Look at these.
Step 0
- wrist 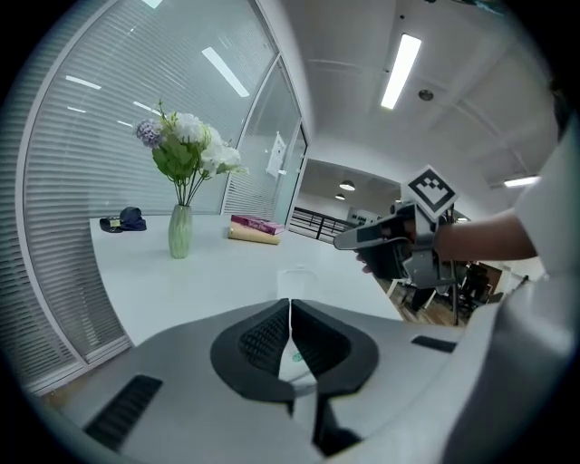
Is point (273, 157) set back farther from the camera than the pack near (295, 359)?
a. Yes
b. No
a
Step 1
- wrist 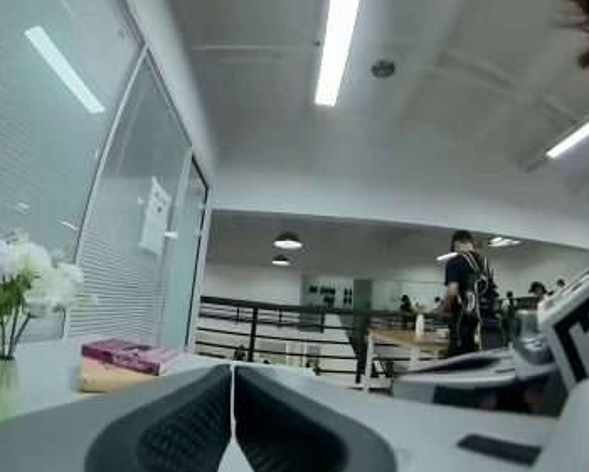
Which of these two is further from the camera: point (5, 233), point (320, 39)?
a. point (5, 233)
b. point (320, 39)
b
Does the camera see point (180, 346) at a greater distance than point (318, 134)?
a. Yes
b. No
b
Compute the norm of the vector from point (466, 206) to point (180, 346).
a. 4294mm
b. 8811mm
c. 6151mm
a
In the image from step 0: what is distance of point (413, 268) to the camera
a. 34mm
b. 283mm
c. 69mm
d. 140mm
d
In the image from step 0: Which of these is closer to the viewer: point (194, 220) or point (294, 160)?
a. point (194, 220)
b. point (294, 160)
a
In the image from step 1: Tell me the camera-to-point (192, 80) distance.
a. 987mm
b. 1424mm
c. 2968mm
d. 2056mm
d
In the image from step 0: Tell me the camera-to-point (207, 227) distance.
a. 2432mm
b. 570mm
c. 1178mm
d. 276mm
b
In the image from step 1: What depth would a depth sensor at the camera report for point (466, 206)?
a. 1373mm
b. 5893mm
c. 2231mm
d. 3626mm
d
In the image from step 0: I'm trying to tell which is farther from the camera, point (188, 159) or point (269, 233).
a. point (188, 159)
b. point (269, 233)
b
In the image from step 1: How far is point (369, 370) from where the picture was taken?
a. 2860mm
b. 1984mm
a
